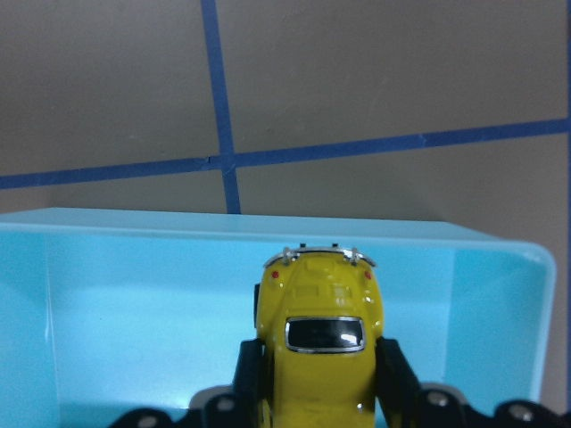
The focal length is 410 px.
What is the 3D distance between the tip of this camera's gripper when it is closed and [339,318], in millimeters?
32

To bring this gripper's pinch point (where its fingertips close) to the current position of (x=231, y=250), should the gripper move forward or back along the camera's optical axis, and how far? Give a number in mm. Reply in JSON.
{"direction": "forward", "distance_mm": 137}

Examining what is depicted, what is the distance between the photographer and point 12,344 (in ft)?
0.912

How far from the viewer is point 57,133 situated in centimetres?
29.5

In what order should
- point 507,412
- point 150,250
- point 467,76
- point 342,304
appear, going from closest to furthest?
point 507,412 < point 342,304 < point 467,76 < point 150,250

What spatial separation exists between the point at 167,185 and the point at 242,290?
9.3cm

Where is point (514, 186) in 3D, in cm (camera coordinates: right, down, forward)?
(15.4, -1.7, 28.5)

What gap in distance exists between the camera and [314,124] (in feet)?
0.934

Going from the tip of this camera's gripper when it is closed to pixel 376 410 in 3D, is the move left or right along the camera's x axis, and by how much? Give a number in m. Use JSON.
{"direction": "right", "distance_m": 0.034}

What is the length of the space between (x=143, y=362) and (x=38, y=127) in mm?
189

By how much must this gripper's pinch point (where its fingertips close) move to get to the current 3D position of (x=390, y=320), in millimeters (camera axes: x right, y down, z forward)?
(62, 20, 141)

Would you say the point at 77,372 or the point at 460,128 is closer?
the point at 460,128

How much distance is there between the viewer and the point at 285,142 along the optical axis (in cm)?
28.8

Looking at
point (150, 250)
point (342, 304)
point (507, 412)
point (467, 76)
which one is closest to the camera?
point (507, 412)

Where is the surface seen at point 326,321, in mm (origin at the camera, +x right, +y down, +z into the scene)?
(12, 37, 139)

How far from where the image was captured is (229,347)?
1.006 feet

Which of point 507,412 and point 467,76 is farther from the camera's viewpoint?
point 467,76

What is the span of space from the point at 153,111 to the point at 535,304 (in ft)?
0.895

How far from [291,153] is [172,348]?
17.0 centimetres

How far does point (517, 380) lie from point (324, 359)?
0.170 meters

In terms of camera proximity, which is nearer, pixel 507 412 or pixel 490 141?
pixel 507 412

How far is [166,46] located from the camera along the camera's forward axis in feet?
0.925

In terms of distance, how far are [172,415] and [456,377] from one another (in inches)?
8.40

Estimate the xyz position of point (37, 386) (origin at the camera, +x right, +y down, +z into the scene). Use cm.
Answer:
(-18.6, 12.9, 30.0)

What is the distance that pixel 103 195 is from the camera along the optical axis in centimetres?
29.9

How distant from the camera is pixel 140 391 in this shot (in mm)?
316

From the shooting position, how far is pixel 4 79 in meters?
0.291
